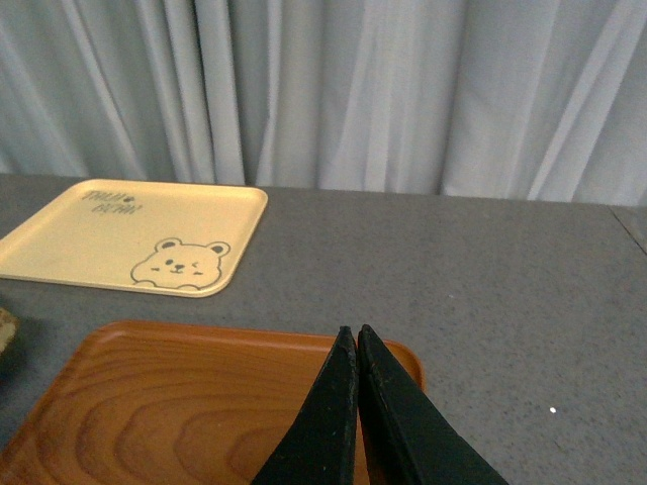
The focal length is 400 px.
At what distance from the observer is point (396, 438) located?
65 mm

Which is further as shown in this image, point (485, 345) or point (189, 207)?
point (189, 207)

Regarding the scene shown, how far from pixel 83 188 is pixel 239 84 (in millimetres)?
298

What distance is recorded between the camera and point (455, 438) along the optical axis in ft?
0.211

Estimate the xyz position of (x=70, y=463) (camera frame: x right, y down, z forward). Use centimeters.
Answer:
(-18.2, 15.6, 28.7)

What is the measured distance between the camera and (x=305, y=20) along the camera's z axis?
0.487 m

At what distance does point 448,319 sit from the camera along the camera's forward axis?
15.74 inches

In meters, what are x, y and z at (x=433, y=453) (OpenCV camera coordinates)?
(0.017, 0.031, 0.061)

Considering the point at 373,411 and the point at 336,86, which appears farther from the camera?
the point at 336,86

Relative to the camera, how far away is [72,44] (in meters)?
0.534

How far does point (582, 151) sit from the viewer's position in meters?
0.516

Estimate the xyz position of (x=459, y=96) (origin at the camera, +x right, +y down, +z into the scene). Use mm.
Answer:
(171, -190, 505)

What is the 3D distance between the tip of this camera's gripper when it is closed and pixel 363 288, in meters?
0.340

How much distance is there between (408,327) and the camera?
1.283 feet

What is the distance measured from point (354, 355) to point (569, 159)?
563mm

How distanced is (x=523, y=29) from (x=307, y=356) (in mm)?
412

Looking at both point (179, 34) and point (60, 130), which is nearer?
point (179, 34)

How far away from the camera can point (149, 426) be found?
309 millimetres

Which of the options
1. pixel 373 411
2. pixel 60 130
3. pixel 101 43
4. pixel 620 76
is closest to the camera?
pixel 373 411

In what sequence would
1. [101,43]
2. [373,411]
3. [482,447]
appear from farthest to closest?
[101,43], [482,447], [373,411]

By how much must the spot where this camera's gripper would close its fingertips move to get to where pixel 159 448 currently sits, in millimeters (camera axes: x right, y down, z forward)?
(-130, 126, 195)

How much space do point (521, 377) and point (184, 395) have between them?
0.286 m

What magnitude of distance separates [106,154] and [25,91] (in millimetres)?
129

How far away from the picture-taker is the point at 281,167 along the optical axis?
612mm

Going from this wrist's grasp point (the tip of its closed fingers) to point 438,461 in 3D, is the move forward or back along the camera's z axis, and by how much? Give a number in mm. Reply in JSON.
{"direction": "back", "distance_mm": 41}

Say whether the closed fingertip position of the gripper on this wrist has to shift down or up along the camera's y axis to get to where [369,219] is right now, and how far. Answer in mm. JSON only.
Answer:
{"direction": "up", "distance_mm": 60}

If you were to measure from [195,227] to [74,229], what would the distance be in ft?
0.538
